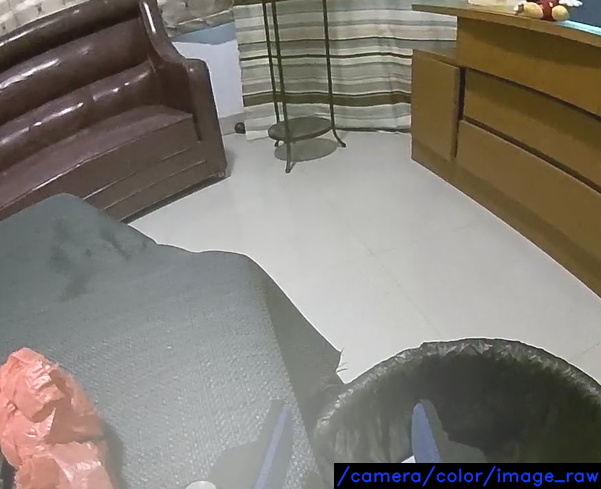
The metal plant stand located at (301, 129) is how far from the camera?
Roughly 5.9 ft.
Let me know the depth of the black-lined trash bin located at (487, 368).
Somewhere near 0.9 ft.
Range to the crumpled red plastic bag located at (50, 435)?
The crumpled red plastic bag located at (50, 435) sits about 0.4 ft away.
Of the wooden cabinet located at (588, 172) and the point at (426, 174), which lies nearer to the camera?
the wooden cabinet located at (588, 172)
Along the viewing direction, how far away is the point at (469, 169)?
Its depth is about 4.4 ft.
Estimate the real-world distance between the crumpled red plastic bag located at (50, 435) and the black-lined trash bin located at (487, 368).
The distance is about 0.9 ft.
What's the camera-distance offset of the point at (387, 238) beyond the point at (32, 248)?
Approximately 3.0 ft.
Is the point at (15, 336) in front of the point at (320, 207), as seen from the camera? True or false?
True.
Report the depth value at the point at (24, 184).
I'd say 4.4 ft.
